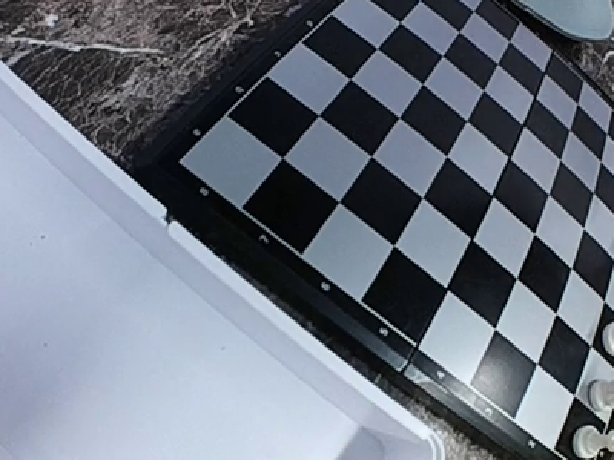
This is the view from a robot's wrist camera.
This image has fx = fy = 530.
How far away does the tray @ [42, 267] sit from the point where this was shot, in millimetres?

192

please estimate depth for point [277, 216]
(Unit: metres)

0.221

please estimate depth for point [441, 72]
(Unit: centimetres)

28.7

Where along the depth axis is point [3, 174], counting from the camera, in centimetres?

19.8

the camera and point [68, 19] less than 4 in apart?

no

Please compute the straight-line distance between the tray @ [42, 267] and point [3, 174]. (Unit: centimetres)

4.6

